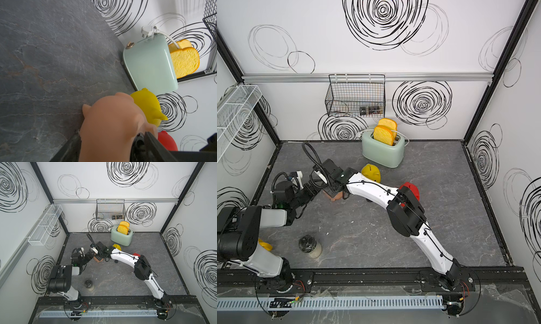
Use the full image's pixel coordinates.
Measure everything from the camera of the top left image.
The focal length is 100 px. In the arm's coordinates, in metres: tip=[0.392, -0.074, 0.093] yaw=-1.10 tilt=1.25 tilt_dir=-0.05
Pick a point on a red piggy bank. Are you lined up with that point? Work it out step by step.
Red piggy bank: pixel (166, 140)
Spot straight below the gripper: (59, 135)
Gap right in the image ≈ 0.376 m
Gap up in the image ≈ -0.016 m
Image right, in the arm's axes = (cos(yaw), sin(yaw)) = (cos(-1.10), sin(-1.10)) = (0.454, -0.891)
Image up, in the arm's axes = (-sin(yaw), cos(yaw)) = (0.891, 0.454)
Move = gap right × image right + gap up × image up = 0.376 × (0.454, -0.891) + (-0.016) × (0.891, 0.454) = (0.156, -0.342) m
Goal = tip + move = (0.392, -0.074) + (0.156, -0.342) = (0.548, -0.416) m
Distance to move = √(0.156² + (-0.342)²) = 0.376 m
Lined up (within 0.02 m)? 0.376 ≥ 0.02, so no
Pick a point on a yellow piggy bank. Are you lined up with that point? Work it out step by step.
Yellow piggy bank: pixel (147, 104)
Spot straight below the gripper: (59, 135)
Gap right in the image ≈ 0.184 m
Gap up in the image ≈ 0.070 m
Image right, in the arm's axes = (cos(yaw), sin(yaw)) = (cos(-1.10), sin(-1.10)) = (0.454, -0.891)
Image up, in the arm's axes = (-sin(yaw), cos(yaw)) = (0.891, 0.454)
Move = gap right × image right + gap up × image up = 0.184 × (0.454, -0.891) + 0.070 × (0.891, 0.454) = (0.146, -0.132) m
Goal = tip + move = (0.392, -0.074) + (0.146, -0.132) = (0.538, -0.206) m
Distance to move = √(0.146² + (-0.132)²) = 0.197 m
Lined up (within 0.02 m)? 0.197 ≥ 0.02, so no
